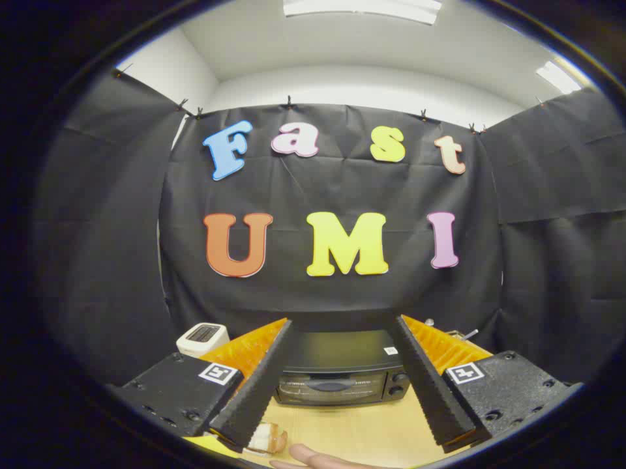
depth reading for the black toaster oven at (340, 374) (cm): 35.2
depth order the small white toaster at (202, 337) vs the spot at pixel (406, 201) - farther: spot at pixel (406, 201)
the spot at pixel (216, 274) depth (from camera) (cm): 83.8
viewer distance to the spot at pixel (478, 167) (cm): 99.6
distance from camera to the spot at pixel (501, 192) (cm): 89.5
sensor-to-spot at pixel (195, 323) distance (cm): 79.1
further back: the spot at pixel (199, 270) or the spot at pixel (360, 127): spot at pixel (360, 127)
